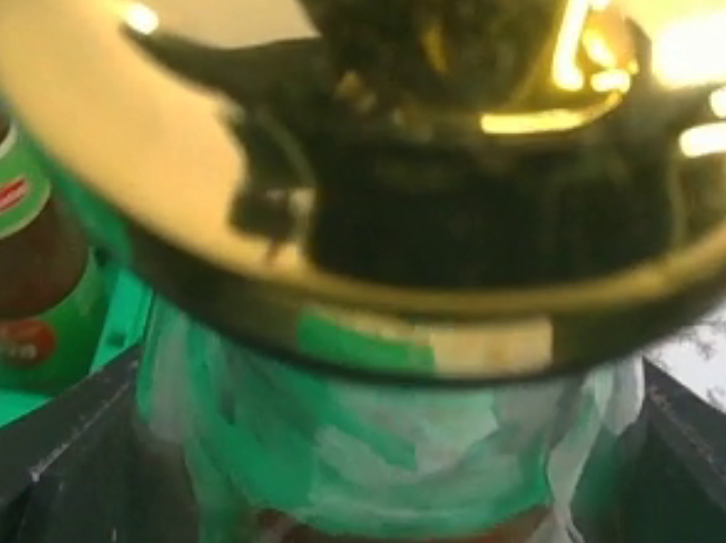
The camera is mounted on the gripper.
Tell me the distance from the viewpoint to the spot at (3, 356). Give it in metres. The camera is 0.358 metres from the spot at (3, 356).
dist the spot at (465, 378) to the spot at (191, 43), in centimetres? It's about 2.7 centimetres.
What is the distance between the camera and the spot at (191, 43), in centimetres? That's 5.9 centimetres.
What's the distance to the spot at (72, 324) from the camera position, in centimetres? About 35.1 centimetres from the camera.
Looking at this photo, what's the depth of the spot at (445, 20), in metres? Maybe 0.060 metres.
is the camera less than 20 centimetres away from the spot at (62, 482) yep
